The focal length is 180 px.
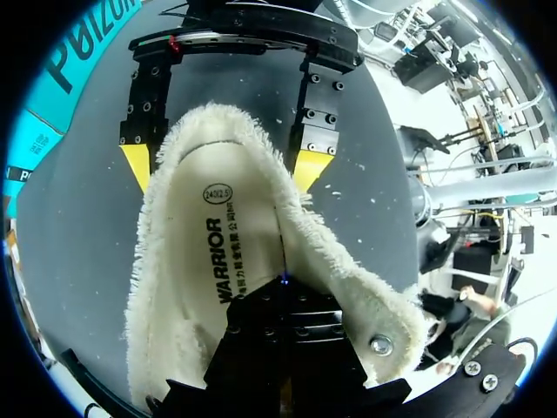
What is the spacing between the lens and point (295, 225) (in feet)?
0.29

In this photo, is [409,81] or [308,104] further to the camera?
[409,81]

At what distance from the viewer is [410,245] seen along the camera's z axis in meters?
0.17

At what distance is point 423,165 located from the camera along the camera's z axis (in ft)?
2.49

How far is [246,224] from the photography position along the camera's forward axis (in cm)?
10.2

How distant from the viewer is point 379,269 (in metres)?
0.15

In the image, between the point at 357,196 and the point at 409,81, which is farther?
the point at 409,81

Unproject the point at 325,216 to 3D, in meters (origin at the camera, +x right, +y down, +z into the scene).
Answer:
(0.032, 0.002, 0.140)

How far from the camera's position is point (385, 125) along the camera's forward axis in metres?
0.17

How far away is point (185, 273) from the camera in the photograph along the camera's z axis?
0.09 metres

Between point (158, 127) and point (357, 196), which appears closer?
point (158, 127)

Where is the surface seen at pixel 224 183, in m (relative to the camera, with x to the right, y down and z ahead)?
(-0.033, -0.017, 0.099)

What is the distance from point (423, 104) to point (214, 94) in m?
2.27

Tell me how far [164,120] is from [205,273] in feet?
0.30

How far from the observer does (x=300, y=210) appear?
87mm

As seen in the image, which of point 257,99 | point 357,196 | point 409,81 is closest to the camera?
point 257,99

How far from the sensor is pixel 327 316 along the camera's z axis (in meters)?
0.07

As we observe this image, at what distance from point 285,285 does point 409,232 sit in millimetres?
160

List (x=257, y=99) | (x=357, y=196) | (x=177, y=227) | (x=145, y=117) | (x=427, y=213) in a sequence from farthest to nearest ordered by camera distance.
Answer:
(x=427, y=213) → (x=357, y=196) → (x=257, y=99) → (x=177, y=227) → (x=145, y=117)

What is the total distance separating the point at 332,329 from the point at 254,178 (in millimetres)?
85

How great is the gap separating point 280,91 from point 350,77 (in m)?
0.10

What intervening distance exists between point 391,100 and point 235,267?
65.40 inches

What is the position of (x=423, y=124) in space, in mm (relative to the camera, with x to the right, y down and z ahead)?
(1354, -864, 1246)
